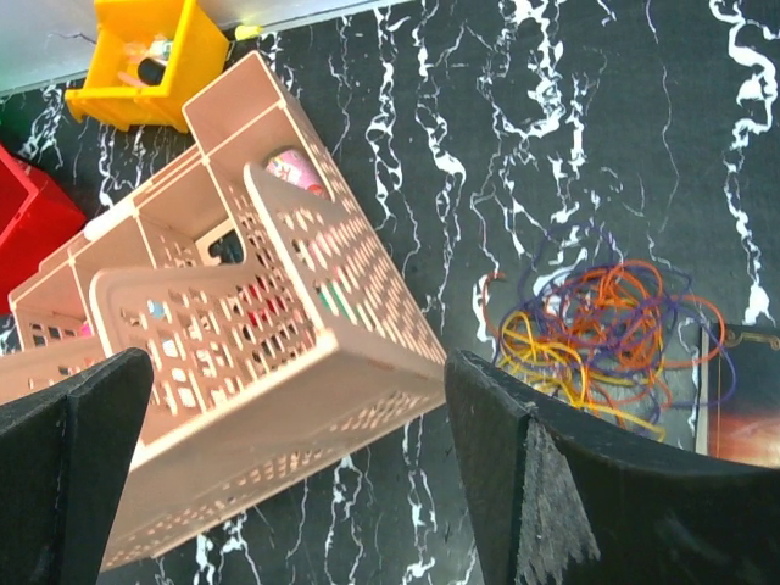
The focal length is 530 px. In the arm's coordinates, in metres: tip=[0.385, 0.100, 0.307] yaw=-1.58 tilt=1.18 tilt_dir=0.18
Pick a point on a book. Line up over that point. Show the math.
Book: pixel (770, 427)
Going straight down, the gripper lands at: (326, 369)
Gap right in the image ~ 0.186 m
Gap up in the image ~ -0.017 m
Image right, in the arm's axes = (cos(yaw), sin(yaw)) = (cos(-1.58), sin(-1.58)) = (-0.009, -1.000)
Image up, in the arm's axes = (-sin(yaw), cos(yaw)) = (1.000, -0.009)
Move = gap right * image right + gap up * image up = 0.186 * (-0.009, -1.000) + (-0.017) * (1.000, -0.009) = (-0.019, -0.186) m
New position = tip + move = (0.385, 0.100) + (-0.019, -0.186) = (0.366, -0.086) m
Distance to move = sqrt((-0.019)**2 + (-0.186)**2) = 0.187 m
Already lined up (within 0.02 m)? 0.187 >= 0.02, so no
